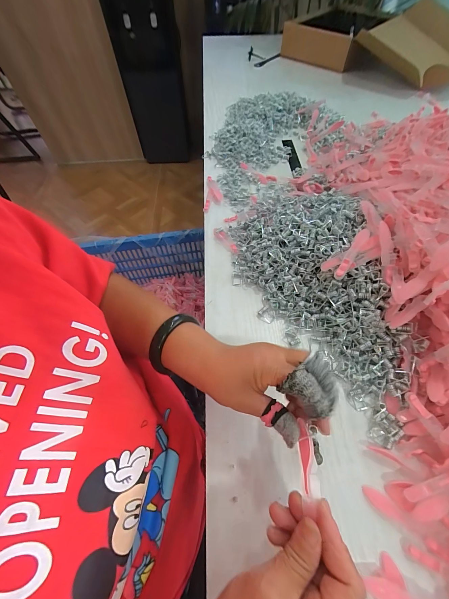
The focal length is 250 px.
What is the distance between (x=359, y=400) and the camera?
0.293 meters

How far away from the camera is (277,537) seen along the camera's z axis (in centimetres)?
18.6

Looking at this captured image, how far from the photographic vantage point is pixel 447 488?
0.230 metres

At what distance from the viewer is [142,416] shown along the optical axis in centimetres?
24.6

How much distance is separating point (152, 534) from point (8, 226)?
32.4 centimetres

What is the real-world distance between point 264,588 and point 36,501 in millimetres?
154

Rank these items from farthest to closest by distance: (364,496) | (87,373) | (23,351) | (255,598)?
1. (364,496)
2. (87,373)
3. (23,351)
4. (255,598)

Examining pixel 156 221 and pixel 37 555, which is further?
pixel 156 221

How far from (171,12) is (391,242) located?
1322 millimetres

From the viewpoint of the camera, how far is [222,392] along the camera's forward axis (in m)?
0.230

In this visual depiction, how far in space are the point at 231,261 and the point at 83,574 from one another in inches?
14.14

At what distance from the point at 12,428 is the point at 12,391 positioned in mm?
25

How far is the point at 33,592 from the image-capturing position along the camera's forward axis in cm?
14.7

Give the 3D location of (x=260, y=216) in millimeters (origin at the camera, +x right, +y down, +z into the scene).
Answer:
(61, -140, 428)

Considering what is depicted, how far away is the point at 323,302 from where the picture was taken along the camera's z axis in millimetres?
338

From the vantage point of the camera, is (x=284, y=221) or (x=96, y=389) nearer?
(x=96, y=389)

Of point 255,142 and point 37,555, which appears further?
point 255,142

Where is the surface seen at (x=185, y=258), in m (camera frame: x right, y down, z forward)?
(-0.161, -0.169, 1.031)

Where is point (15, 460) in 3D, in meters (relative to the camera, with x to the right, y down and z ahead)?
(-0.141, 0.109, 0.171)

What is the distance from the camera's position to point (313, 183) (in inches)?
19.61

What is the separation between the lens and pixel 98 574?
0.174 metres

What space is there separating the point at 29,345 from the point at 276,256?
0.304m

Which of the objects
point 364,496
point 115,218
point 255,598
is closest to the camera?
point 255,598
